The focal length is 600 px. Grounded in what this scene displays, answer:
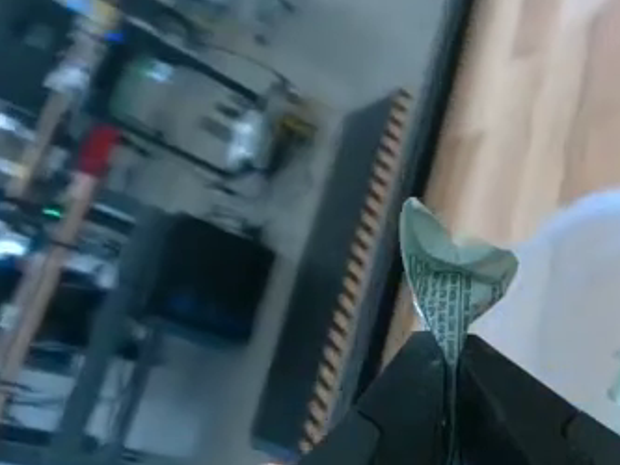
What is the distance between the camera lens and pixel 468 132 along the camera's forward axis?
1.454 feet

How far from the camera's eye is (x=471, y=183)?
16.37 inches

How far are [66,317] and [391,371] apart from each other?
318.2 cm

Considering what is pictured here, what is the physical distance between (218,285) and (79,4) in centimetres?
174.0

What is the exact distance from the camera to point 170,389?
3321 mm

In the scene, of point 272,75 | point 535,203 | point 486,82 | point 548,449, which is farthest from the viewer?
point 272,75

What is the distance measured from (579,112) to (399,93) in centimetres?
214.5

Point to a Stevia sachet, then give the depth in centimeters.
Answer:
(453, 283), 9.9 centimeters

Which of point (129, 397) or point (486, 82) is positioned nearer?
point (486, 82)

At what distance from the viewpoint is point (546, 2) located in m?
0.42

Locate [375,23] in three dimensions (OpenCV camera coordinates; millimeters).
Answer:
(327, -1025, 2973)

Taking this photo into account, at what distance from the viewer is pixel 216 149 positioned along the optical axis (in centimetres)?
370.1

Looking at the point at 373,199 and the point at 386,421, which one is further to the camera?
the point at 373,199

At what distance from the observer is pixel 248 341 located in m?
2.78

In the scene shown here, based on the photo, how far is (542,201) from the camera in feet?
1.14

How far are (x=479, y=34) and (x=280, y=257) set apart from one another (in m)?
2.41

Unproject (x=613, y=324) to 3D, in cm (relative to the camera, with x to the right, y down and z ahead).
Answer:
(14.8, 4.5, 27.5)

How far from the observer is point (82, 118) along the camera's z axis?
3.32 meters
